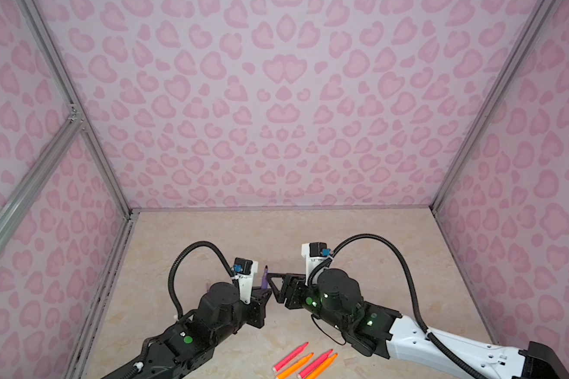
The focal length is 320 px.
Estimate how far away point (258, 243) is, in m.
1.138
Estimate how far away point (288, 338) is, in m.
0.911
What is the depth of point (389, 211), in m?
1.230
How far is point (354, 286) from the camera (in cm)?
56.1
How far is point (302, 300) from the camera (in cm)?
66.7
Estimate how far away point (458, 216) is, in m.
1.144
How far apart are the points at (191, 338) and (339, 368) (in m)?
0.462
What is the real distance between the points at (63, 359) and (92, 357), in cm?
8.9
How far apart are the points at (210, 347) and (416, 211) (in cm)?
98.8
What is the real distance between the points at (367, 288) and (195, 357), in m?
0.641
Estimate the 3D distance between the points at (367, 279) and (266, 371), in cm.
43.1
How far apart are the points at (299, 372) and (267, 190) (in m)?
0.646
